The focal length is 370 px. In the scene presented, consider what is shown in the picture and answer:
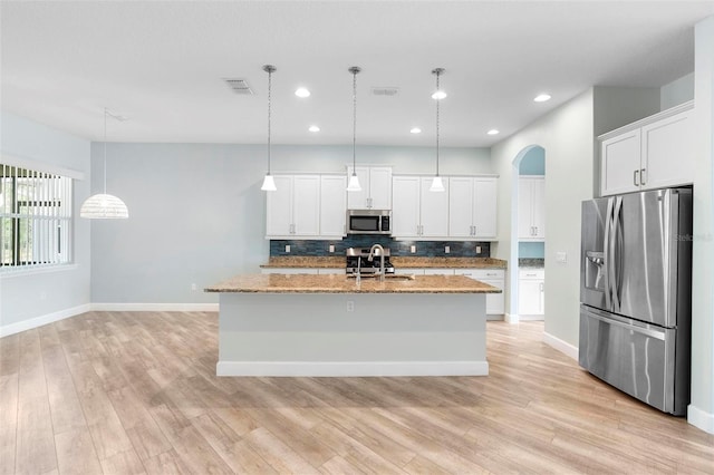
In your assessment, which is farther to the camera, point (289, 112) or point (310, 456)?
point (289, 112)

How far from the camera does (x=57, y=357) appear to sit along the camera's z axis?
13.6 ft

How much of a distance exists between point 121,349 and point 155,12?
12.0ft

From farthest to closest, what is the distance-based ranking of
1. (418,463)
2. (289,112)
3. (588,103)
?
1. (289,112)
2. (588,103)
3. (418,463)

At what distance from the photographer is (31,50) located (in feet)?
10.5

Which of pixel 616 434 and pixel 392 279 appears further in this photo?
pixel 392 279

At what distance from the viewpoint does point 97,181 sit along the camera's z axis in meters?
6.52

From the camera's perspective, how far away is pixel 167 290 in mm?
6508

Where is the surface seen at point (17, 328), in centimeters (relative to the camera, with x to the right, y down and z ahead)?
(-469, 126, 515)

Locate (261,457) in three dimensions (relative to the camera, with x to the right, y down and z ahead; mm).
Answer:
(-588, 1359, 2299)

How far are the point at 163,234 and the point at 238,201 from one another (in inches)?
56.5

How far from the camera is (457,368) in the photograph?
3664 mm

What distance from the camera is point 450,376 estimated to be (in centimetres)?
365

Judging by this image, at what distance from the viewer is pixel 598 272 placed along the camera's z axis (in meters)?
3.56

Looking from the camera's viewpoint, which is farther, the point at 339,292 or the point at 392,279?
the point at 392,279

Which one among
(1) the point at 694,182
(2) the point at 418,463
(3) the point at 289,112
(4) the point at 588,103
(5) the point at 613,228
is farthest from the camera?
(3) the point at 289,112

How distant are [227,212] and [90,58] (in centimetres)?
339

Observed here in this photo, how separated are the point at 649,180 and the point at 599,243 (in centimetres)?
68

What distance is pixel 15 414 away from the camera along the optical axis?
2.84 m

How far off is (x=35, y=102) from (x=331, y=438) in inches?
203

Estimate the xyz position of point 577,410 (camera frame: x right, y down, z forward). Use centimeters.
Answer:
(175, 138, 296)

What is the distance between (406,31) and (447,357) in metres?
2.93

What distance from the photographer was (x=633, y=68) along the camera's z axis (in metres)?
3.49
